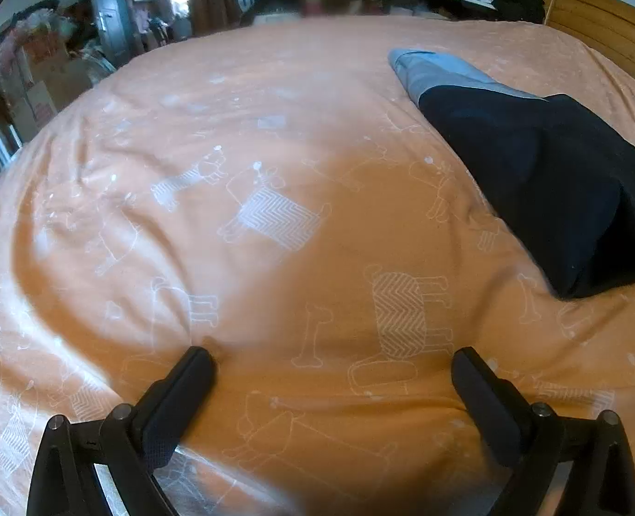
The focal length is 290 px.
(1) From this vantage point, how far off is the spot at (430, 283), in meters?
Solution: 0.119 m
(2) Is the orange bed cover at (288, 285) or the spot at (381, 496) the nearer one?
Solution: the spot at (381, 496)
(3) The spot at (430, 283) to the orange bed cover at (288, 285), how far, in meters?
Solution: 0.062 m
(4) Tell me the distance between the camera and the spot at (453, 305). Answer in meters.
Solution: 0.112 m
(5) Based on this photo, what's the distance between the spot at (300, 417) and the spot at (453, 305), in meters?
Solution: 0.078 m
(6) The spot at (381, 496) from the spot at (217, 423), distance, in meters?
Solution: 0.065 m
